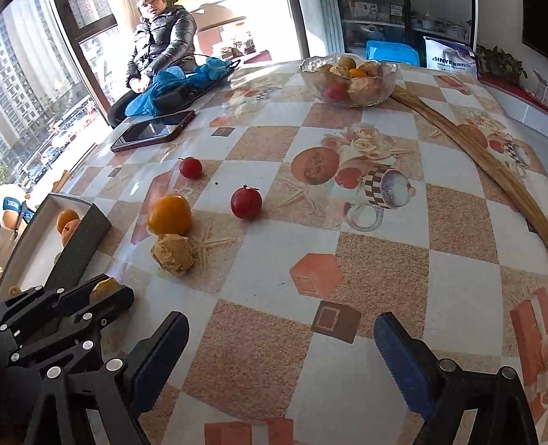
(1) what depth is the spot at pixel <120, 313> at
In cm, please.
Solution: About 15.3 centimetres.
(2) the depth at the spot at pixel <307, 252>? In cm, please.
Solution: About 15.4 centimetres.
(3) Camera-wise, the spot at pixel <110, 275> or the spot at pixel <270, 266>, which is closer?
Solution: The spot at pixel <270, 266>.
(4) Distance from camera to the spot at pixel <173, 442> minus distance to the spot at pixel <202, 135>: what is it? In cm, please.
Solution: About -19.0 centimetres.
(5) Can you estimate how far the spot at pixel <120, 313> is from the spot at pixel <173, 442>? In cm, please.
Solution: About 10.4 centimetres.
